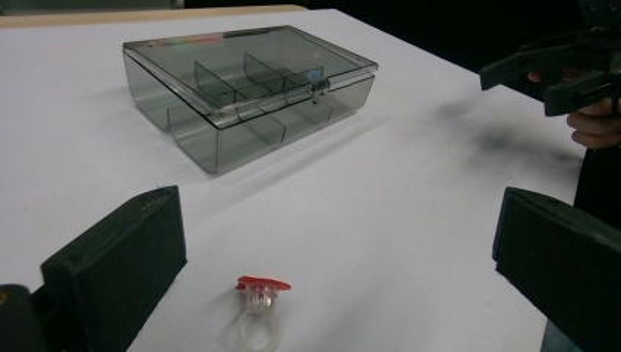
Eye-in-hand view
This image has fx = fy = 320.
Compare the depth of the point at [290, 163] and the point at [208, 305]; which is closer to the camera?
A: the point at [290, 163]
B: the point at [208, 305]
B
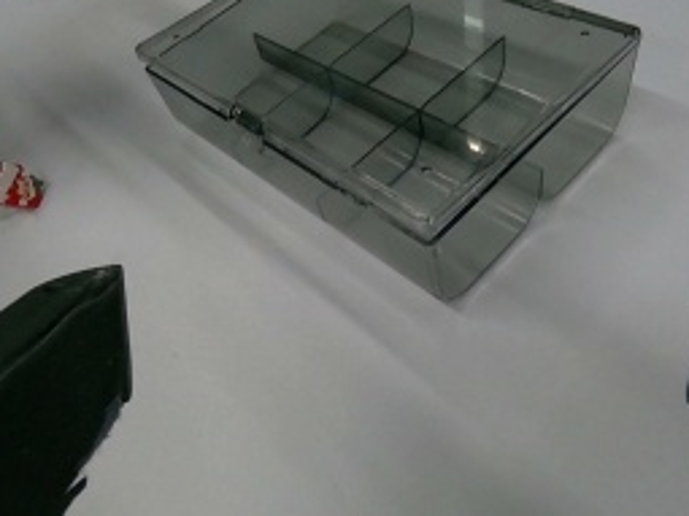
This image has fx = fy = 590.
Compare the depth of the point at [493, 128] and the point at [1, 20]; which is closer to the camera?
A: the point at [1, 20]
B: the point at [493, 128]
B
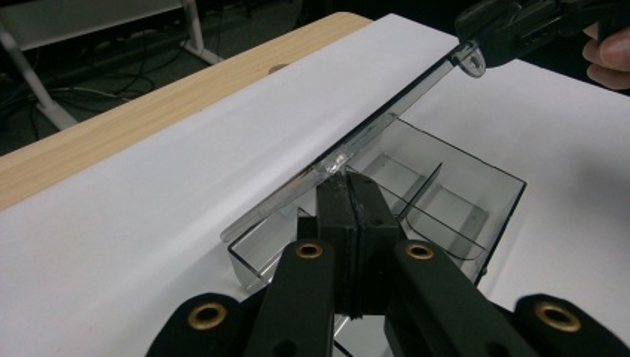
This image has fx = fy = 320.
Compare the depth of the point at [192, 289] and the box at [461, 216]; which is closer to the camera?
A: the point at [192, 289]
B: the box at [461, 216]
A
